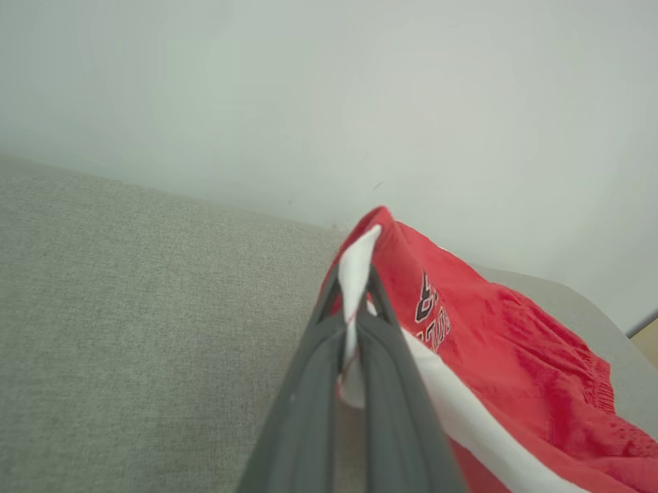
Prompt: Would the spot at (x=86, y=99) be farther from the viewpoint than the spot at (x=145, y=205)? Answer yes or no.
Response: Yes

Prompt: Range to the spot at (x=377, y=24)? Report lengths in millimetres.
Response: 379 millimeters

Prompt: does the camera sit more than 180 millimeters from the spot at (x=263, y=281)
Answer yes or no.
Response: Yes

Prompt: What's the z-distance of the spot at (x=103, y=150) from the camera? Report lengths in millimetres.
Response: 410 millimeters

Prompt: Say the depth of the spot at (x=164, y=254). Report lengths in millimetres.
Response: 234 millimeters

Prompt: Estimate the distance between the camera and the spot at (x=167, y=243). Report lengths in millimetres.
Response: 245 millimeters

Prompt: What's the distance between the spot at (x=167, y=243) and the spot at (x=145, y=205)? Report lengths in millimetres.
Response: 52 millimeters

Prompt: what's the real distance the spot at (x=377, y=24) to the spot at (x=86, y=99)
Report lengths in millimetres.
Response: 334 millimeters

